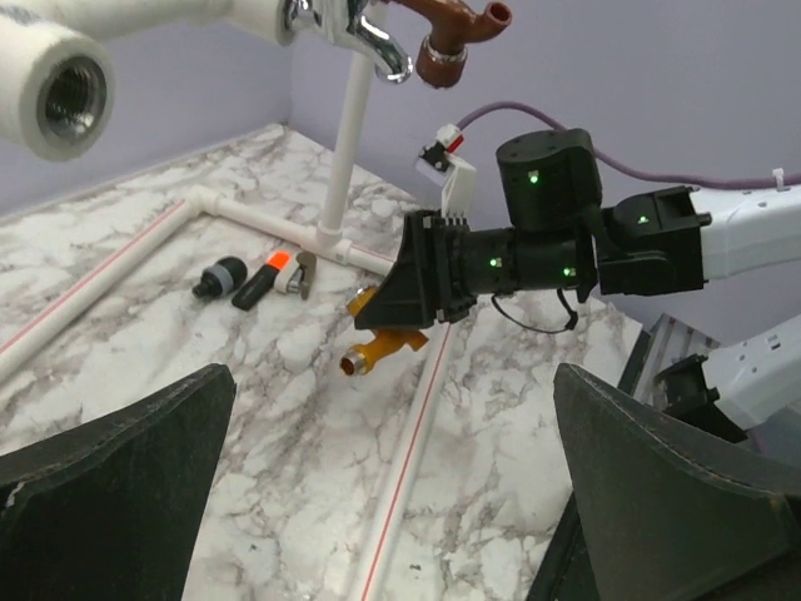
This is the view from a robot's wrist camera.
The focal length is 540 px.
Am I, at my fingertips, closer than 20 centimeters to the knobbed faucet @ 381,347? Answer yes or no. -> no
